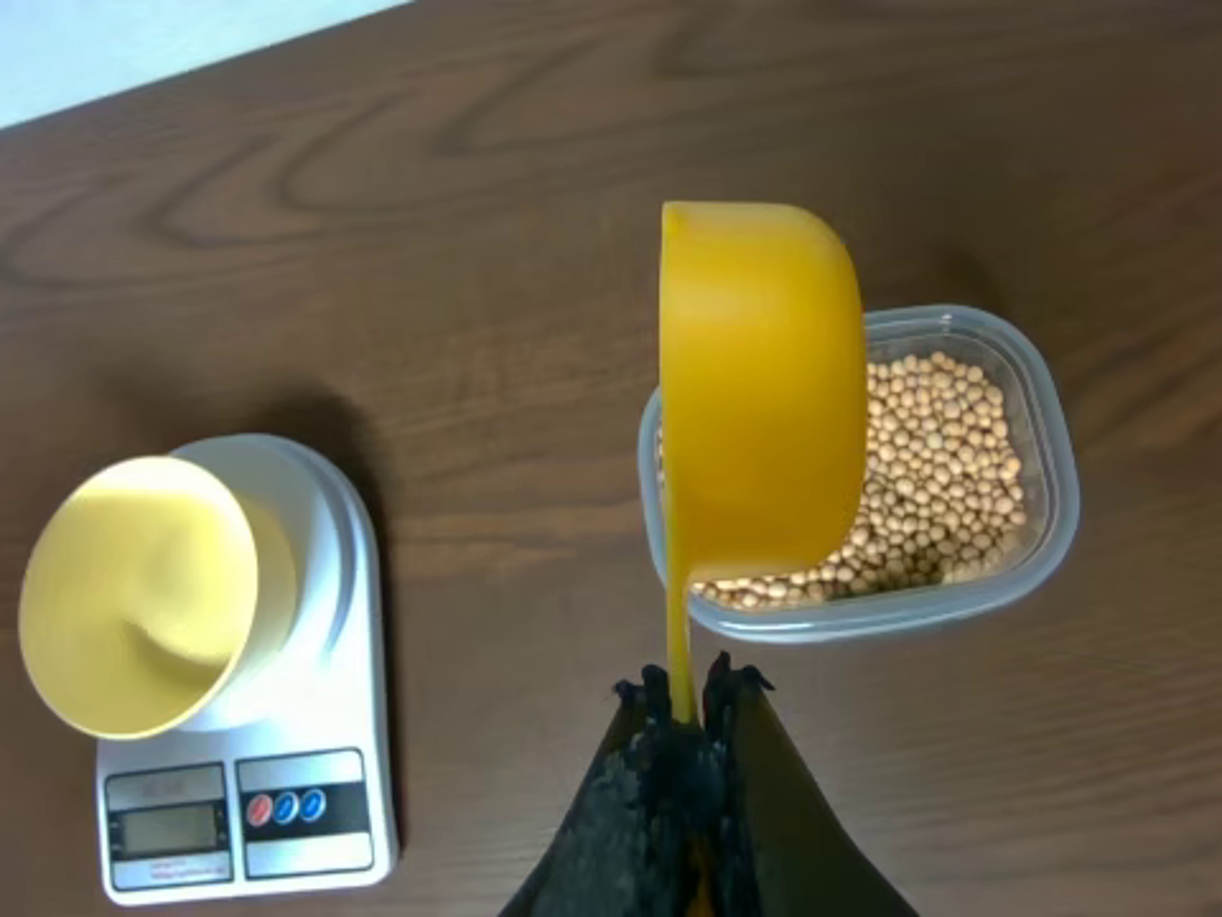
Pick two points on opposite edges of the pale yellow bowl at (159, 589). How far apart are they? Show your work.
True size ≈ 12.3 cm
Edge pixels: (29, 675), (261, 513)
Size in pixels = √((261 − 29)² + (675 − 513)²) = 283 px
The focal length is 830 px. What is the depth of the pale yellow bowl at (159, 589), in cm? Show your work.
Depth = focal length × true size ÷ size in pixels = 830 × 12.3 ÷ 283 = 36.1 cm
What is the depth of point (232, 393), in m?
0.462
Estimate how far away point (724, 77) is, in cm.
44.4
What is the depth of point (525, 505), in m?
0.412
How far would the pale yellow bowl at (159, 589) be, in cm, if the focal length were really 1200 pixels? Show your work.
Depth = focal length × true size ÷ size in pixels = 1200 × 12.3 ÷ 283 = 52.2 cm
